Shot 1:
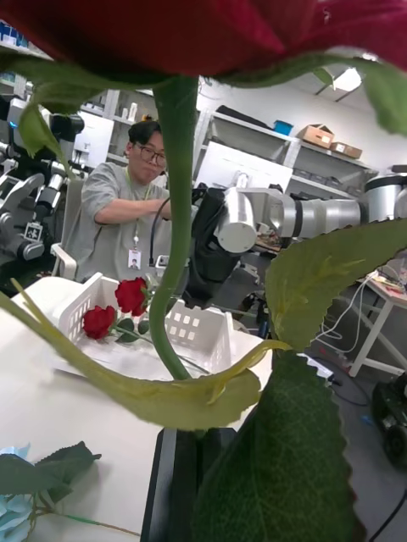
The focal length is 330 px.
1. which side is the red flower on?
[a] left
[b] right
[a] left
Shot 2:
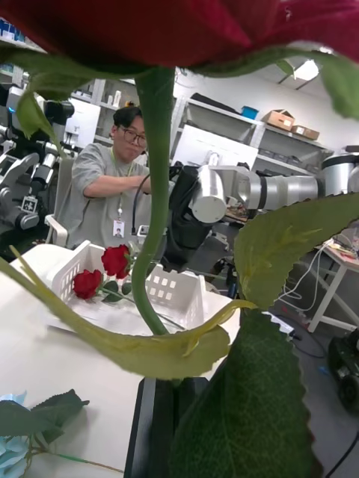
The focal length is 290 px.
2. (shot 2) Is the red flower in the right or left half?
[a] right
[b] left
[b] left
